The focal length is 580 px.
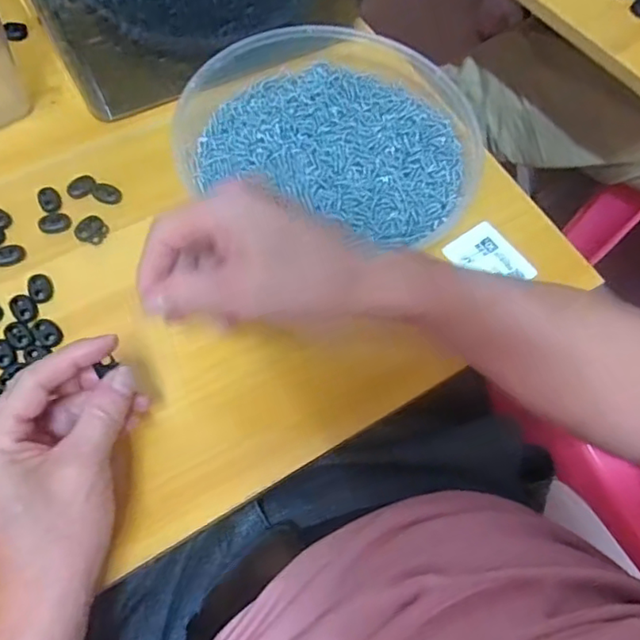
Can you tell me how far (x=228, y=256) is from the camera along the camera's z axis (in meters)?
0.287

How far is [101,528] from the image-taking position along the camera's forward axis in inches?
11.34

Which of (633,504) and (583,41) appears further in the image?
(583,41)

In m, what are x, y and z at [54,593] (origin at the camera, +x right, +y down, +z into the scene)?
(-0.123, 0.127, 0.269)

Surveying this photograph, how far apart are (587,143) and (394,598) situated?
625mm

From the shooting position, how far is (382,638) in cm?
27.1

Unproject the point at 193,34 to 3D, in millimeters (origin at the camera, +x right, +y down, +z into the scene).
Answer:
(-95, -216, 438)

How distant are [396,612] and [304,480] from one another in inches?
4.77

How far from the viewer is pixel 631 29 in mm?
599

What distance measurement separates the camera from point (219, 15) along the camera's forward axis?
0.437 meters

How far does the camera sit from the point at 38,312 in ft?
1.293

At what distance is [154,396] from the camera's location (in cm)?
37.5

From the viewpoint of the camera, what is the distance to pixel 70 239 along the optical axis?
0.421 m

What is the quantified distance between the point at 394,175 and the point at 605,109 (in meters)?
0.396

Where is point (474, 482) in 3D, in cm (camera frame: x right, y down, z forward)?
(10.8, 11.4, 40.4)

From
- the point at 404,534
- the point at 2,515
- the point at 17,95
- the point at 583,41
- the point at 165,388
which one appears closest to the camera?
the point at 2,515

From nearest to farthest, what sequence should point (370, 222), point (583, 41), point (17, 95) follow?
point (370, 222), point (17, 95), point (583, 41)

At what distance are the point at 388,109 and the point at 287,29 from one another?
0.105 m

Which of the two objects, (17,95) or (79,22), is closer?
(79,22)

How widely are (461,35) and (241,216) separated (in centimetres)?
131.0

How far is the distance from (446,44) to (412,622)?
1413mm

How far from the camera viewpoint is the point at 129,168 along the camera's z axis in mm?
449
